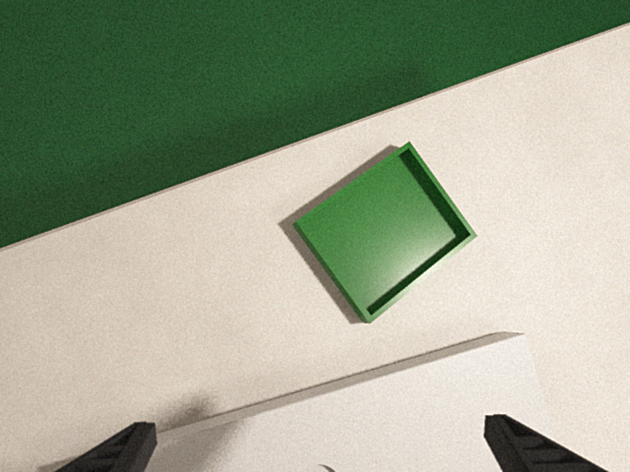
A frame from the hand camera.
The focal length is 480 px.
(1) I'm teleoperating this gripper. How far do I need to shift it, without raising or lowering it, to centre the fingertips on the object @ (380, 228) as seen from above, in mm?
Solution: 90
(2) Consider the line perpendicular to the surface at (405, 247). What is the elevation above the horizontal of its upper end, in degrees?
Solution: 90
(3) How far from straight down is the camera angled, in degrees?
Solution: 15
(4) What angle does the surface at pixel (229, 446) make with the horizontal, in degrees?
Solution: 0
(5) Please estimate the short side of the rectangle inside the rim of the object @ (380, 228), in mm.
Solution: 55
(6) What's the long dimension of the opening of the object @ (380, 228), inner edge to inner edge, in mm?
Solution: 68
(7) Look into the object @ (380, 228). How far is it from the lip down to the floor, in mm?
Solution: 8
